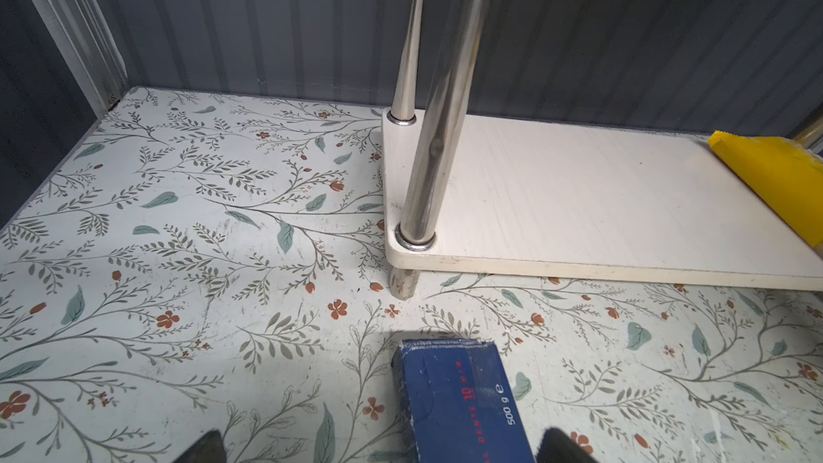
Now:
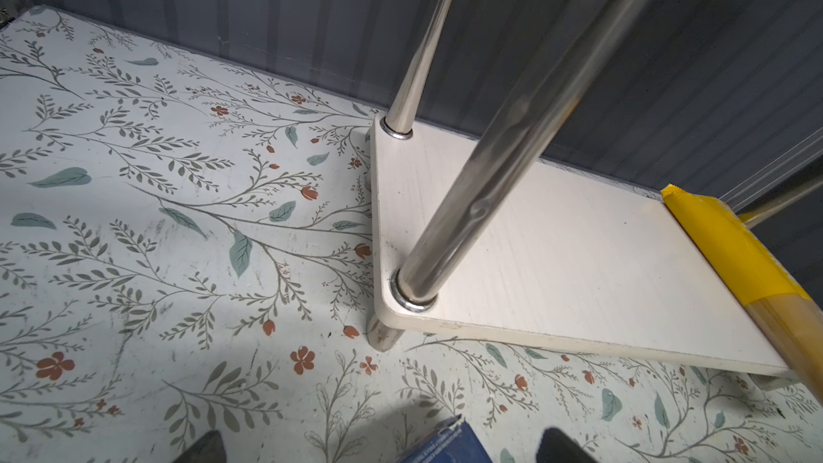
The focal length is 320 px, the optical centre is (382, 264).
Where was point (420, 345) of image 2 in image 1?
[438, 293]
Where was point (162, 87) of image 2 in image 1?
[220, 126]
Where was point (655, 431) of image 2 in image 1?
[692, 359]
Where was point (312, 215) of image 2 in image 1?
[340, 202]
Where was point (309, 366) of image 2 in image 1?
[343, 313]
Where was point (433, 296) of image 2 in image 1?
[430, 237]
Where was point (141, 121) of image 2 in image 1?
[207, 153]
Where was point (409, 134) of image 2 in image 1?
[412, 120]
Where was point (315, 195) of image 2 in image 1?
[341, 187]
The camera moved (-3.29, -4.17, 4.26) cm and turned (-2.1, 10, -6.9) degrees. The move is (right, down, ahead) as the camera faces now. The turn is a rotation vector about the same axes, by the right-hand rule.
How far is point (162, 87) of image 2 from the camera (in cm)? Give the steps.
In image 1: (220, 126)
Lens distortion: small, but non-square pixels can throw off triangulation
Depth ≈ 31.3 cm
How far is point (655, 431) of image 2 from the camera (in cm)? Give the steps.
In image 1: (692, 359)
Lens distortion: small, but non-square pixels can throw off triangulation
Depth ≈ 27.8 cm
